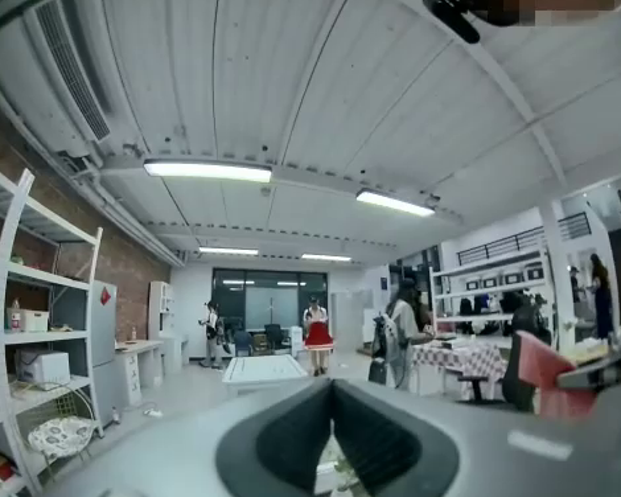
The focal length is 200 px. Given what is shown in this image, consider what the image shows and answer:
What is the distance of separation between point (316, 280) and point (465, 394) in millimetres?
4569

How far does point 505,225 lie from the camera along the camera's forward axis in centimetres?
574.4

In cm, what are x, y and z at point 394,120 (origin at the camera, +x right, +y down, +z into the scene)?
(74.3, -120.9, 163.6)

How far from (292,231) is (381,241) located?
2.099 metres

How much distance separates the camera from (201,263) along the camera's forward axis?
5.060 metres

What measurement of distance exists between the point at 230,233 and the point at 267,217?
2.986 ft

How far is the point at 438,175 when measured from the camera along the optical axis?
89.23 inches

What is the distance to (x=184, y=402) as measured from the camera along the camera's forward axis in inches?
78.67

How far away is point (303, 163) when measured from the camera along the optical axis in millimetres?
2245

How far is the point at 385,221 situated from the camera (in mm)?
3569

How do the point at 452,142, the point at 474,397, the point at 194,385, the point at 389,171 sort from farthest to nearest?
the point at 194,385 → the point at 389,171 → the point at 452,142 → the point at 474,397

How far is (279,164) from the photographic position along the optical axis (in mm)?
2254

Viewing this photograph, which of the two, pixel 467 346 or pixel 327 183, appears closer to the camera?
pixel 467 346

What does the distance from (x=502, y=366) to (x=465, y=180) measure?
2.379 meters

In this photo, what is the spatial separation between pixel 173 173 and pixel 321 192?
181.3cm

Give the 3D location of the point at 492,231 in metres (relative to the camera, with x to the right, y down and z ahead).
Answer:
(7.099, -0.922, 6.132)

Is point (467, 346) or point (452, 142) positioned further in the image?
point (452, 142)

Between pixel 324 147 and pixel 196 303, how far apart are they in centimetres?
473.8

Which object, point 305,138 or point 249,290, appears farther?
point 249,290

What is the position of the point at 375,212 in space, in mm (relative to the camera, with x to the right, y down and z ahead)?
(1097, -636, 3280)

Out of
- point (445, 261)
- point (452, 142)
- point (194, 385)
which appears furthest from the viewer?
point (445, 261)

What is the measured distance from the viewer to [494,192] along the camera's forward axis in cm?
233.7

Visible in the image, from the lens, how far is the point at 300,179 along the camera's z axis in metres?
2.267
